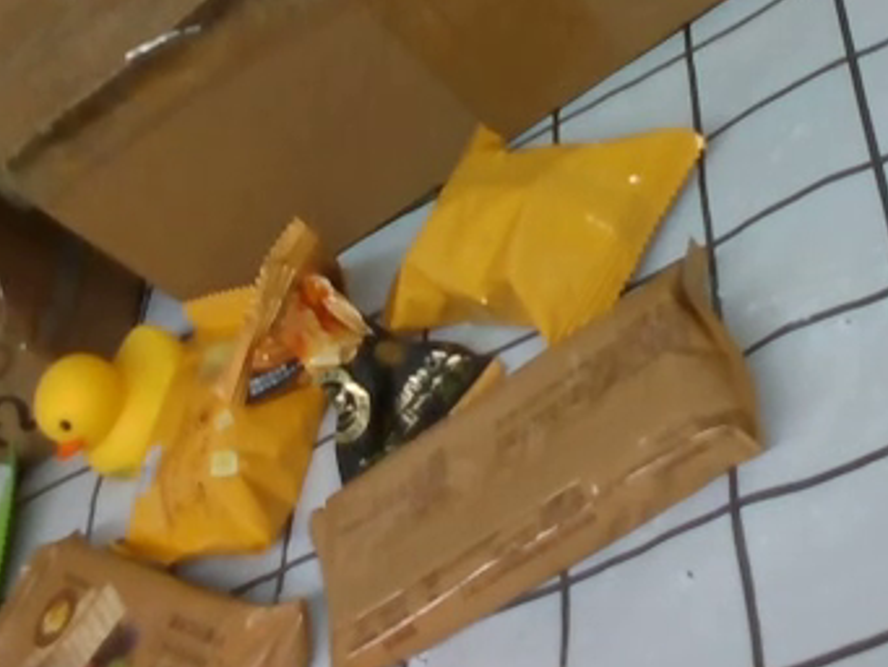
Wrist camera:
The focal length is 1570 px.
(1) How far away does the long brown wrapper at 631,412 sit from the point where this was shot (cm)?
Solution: Around 36.9 cm
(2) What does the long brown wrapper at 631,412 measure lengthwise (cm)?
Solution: Around 12.1 cm
